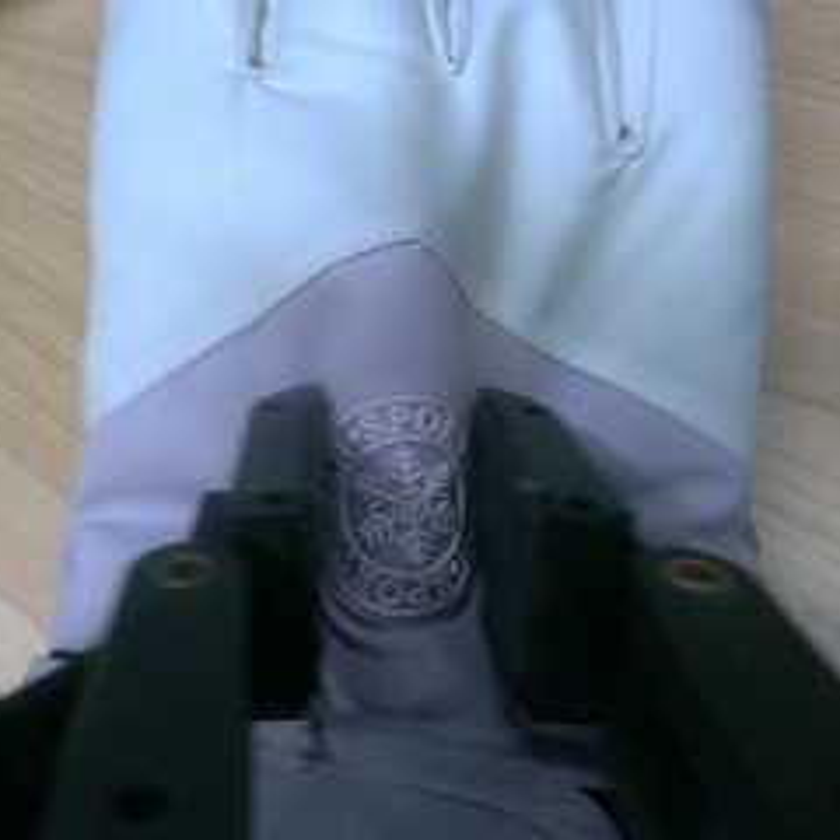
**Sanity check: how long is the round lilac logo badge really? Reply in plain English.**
At its longest, the round lilac logo badge measures roughly 2.6 cm.

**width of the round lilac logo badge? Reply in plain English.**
The round lilac logo badge measures 1.5 cm across.

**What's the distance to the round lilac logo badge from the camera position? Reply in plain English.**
The estimated depth of the round lilac logo badge from the camera is 8.6 cm.

